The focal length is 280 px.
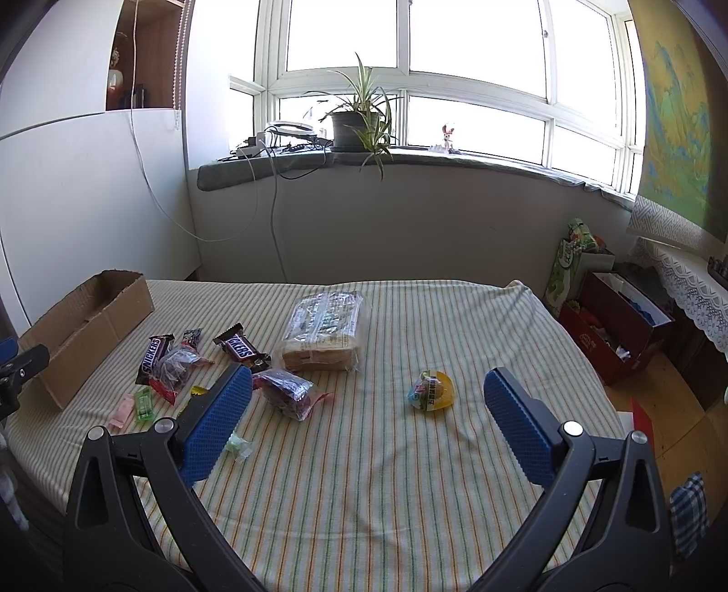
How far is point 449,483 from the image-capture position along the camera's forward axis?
169 millimetres

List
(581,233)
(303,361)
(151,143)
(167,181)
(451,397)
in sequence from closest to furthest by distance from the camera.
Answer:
(451,397), (303,361), (151,143), (167,181), (581,233)

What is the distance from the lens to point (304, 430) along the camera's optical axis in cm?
21.6

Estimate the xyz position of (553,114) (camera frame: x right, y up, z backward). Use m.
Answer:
(1.081, 1.001, -1.112)

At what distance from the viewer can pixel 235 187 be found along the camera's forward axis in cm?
69.2

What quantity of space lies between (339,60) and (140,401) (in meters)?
1.58

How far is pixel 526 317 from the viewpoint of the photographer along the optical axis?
1.118 feet

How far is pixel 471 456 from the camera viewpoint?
18.7cm

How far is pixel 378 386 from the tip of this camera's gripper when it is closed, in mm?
148

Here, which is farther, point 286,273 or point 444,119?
point 444,119

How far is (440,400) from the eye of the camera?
0.762 feet

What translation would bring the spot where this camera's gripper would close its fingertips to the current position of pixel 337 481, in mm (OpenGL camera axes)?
(-23, -109, -44)

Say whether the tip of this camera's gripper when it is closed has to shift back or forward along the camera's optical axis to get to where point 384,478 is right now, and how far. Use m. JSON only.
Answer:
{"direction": "forward", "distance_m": 0.046}

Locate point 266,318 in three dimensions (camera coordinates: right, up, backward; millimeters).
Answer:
(-134, -42, -361)

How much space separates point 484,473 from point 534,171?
79.1 cm

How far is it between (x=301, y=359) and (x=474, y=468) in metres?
0.19

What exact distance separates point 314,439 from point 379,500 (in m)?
0.08

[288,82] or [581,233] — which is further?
[288,82]

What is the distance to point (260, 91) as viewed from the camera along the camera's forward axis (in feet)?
3.63

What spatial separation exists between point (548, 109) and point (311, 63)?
4.392ft

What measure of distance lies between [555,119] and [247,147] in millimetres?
1612

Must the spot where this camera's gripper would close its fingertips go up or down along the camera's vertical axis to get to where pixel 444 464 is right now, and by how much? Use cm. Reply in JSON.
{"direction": "down", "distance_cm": 10.3}

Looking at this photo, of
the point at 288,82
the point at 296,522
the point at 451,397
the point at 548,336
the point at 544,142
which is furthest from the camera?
the point at 544,142

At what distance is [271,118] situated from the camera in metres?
1.22

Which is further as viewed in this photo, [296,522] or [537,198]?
[537,198]

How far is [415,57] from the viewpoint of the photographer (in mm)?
1079

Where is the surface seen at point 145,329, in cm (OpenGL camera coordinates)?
(-33.1, -6.3, -32.1)
